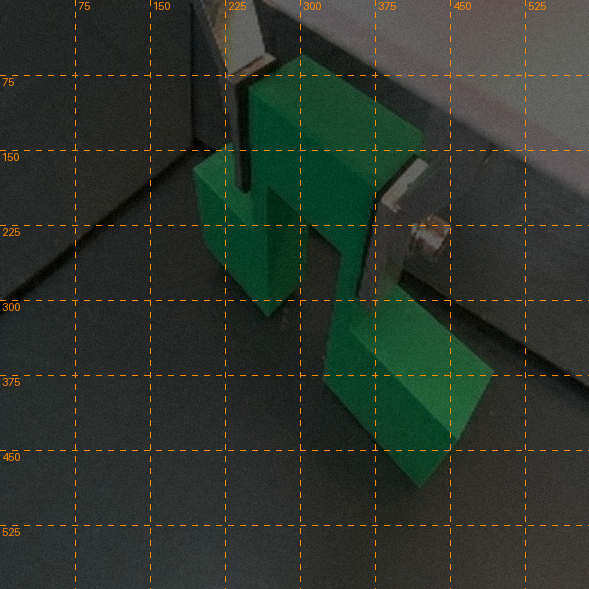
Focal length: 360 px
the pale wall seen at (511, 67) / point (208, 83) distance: 10.8 inches
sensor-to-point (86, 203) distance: 9.8 inches
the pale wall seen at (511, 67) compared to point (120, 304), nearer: The pale wall seen at (511, 67)
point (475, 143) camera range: 3.6 inches
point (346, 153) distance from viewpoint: 5.0 inches
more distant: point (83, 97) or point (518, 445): Point (83, 97)
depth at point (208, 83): 11.5 inches
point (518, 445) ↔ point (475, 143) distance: 5.5 inches
